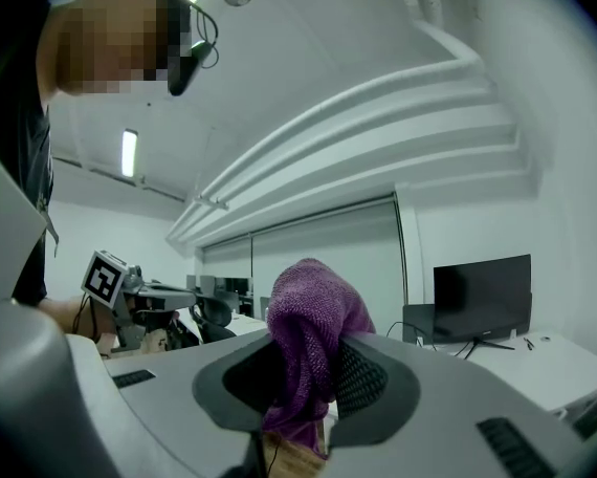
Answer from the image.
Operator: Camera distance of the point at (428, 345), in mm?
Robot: About 615 millimeters from the camera.
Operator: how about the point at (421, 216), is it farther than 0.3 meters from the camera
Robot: yes
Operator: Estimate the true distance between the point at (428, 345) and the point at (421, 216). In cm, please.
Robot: About 77.6 centimeters.
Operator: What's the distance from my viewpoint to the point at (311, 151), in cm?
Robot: 98.8 centimeters from the camera.
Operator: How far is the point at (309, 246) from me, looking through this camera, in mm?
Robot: The depth is 1537 millimeters.
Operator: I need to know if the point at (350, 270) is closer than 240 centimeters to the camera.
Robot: yes
